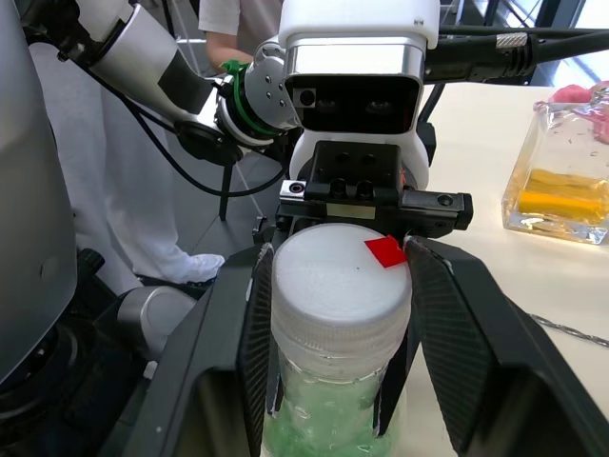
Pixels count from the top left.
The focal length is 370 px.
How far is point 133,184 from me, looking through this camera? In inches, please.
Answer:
34.2 inches
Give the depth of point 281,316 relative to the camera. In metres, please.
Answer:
0.098 metres
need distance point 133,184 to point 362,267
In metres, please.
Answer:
0.876 metres
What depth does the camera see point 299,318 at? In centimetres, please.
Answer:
9.2 centimetres
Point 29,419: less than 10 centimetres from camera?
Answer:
No
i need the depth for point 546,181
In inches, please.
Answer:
13.3 inches
